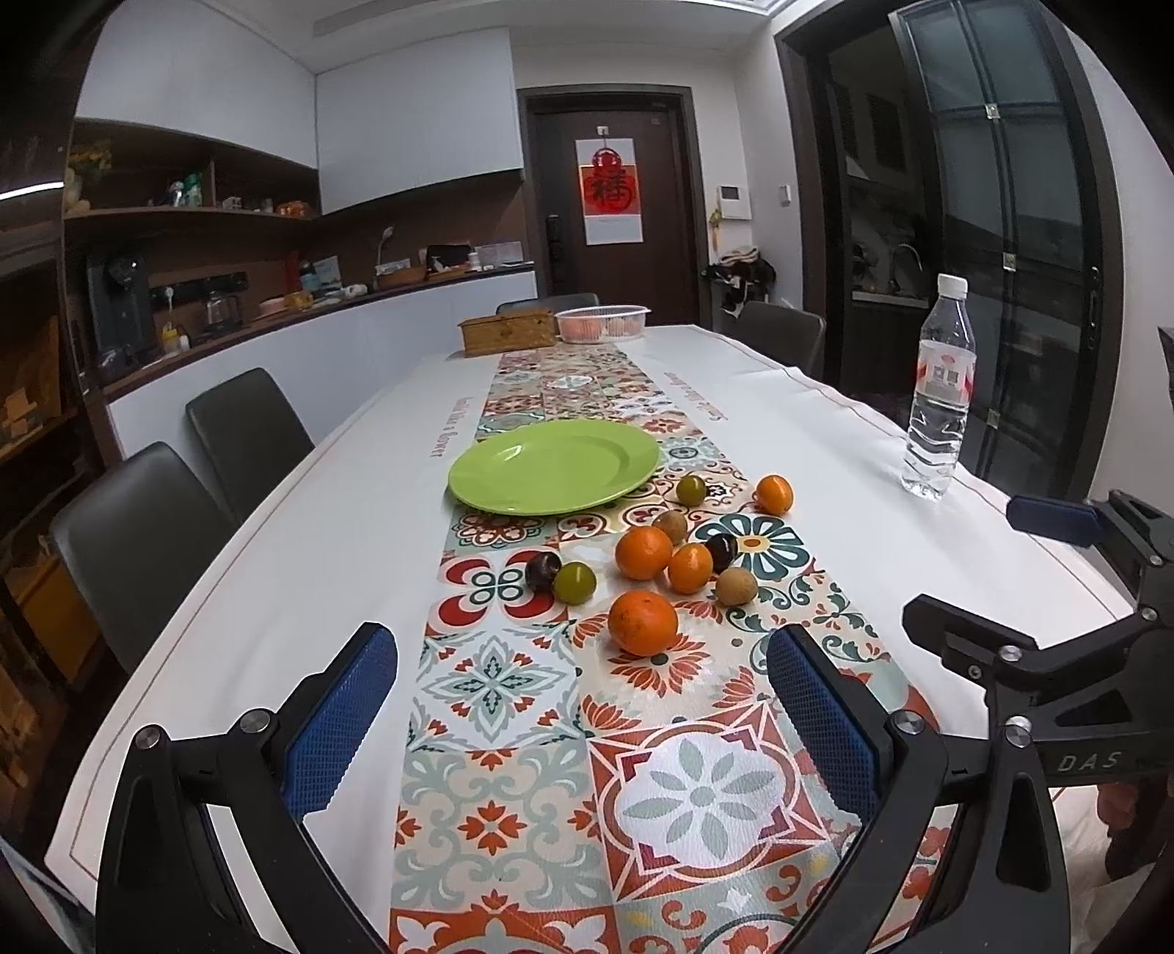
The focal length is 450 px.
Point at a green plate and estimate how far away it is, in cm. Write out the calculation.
Pixel: (544, 468)
Endpoints: (448, 480), (658, 454)
Size in the image = sqrt((658 - 448)^2 + (480 - 454)^2) = 212 px
Real size: about 21.6 cm
Depth = focal length * real size / size in the image = 450 * 21.6 / 212 = 45.8 cm
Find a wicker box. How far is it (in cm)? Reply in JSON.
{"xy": [523, 329], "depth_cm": 115.8}
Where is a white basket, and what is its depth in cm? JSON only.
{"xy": [609, 323], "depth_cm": 114.6}
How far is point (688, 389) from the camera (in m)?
0.718
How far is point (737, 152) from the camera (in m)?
1.901
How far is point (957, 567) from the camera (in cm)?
27.4
